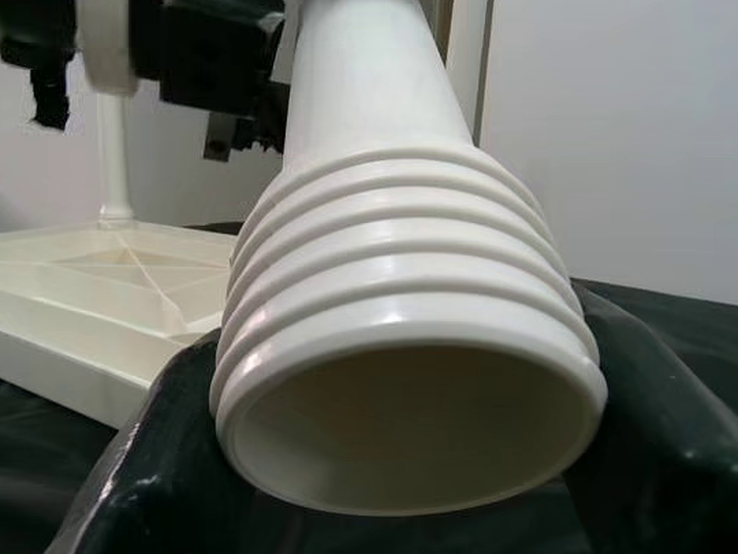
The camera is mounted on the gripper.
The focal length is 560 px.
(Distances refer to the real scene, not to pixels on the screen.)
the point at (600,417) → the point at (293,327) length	36 millimeters
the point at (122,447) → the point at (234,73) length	116 millimeters
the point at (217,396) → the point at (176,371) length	11 millimeters
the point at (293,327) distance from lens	56 millimeters
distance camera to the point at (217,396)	64 millimeters
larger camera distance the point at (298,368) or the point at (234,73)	the point at (234,73)
